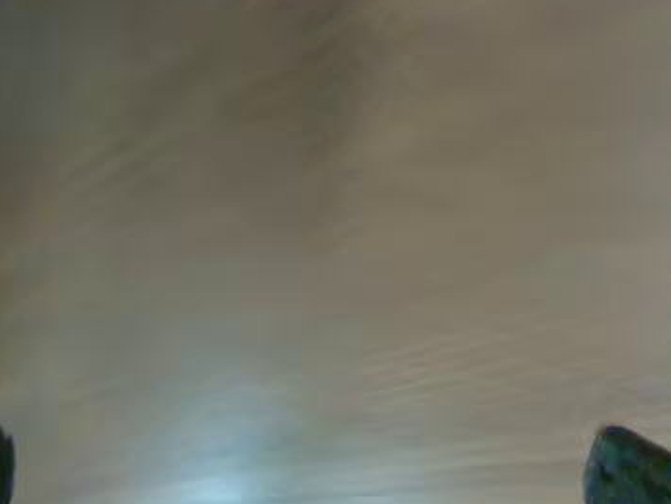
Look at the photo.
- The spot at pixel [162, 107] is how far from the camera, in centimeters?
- Roughly 23.6 cm
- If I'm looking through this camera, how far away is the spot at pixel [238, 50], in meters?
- Roughly 0.216 m
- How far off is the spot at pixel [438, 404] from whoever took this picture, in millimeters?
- Roughly 225 mm
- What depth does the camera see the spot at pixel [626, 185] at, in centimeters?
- Roughly 18.0 cm
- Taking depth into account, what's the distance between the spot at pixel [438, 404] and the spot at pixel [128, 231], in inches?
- Roughly 5.7 in
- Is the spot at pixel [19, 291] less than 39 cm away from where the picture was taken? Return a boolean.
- True
